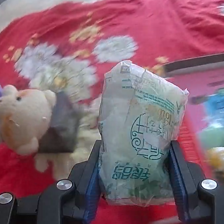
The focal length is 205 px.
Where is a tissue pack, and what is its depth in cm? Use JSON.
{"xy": [139, 130], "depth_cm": 9.9}
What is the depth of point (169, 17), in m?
0.556
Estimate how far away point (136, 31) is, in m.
0.520
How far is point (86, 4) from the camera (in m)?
0.628
